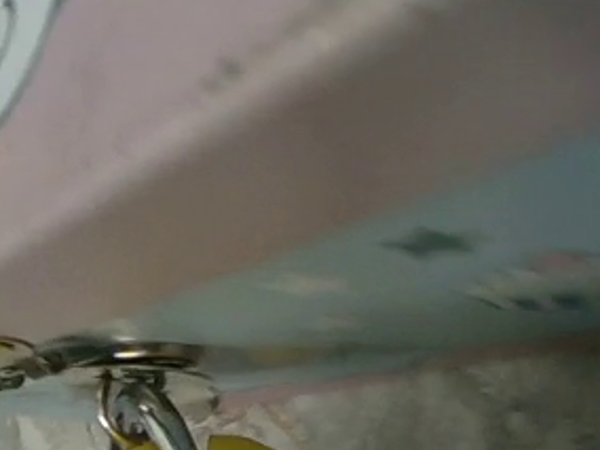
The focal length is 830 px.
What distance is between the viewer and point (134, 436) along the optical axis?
0.323 ft

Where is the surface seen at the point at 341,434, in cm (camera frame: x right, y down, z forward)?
(0.6, 3.2, 13.2)

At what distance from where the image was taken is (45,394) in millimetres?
118

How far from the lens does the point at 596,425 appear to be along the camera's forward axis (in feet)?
0.33

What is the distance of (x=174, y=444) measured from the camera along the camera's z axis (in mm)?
90

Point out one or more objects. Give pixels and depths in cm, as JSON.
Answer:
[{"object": "hasp", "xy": [60, 353], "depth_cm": 9.1}]

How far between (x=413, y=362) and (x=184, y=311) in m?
0.05

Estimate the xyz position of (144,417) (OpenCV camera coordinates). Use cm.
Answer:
(-1.8, 2.3, 9.7)

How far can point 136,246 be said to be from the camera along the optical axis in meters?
0.06

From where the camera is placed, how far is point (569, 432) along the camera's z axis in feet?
0.34

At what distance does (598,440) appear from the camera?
0.10 metres

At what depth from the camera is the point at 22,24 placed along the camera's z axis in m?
0.07
